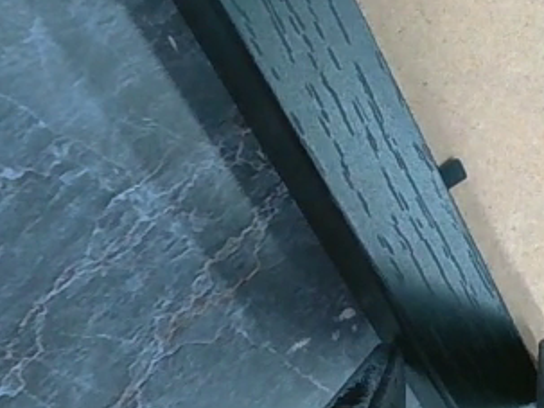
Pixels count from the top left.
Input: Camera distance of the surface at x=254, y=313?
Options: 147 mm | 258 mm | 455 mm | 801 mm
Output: 147 mm
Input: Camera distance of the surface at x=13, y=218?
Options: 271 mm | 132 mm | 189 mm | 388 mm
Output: 132 mm
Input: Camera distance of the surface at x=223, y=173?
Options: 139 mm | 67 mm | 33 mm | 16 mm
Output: 139 mm
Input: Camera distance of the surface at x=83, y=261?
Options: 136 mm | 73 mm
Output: 136 mm
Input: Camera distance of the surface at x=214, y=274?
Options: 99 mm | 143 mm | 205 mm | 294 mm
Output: 143 mm
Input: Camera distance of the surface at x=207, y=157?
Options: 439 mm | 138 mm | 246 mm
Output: 138 mm
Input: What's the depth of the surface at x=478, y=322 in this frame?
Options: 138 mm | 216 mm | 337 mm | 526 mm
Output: 138 mm
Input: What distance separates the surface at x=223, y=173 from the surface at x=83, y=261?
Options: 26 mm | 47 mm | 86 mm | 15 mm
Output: 26 mm
